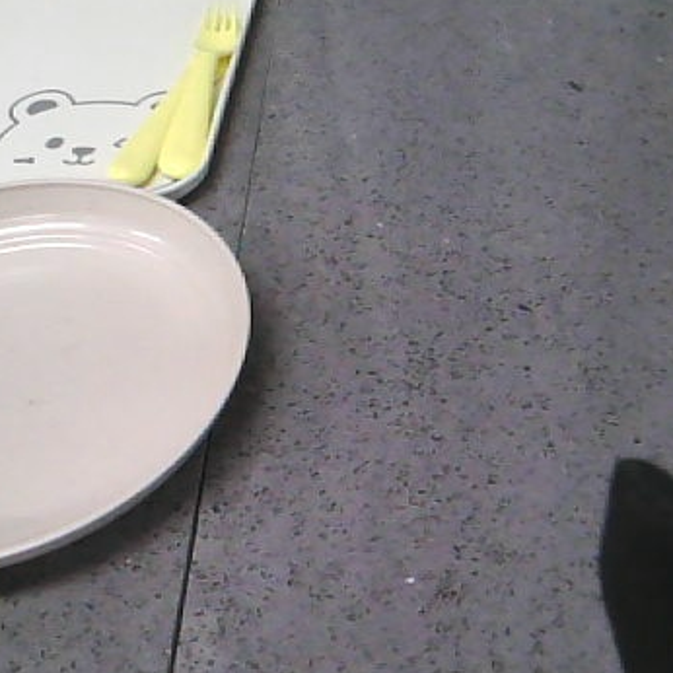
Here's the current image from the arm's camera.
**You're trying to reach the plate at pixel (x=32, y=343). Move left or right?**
left

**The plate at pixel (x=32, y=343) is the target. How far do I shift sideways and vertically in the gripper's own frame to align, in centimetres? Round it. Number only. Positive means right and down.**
[-11, 9]

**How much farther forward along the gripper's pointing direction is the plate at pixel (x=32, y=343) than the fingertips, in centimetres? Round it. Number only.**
27

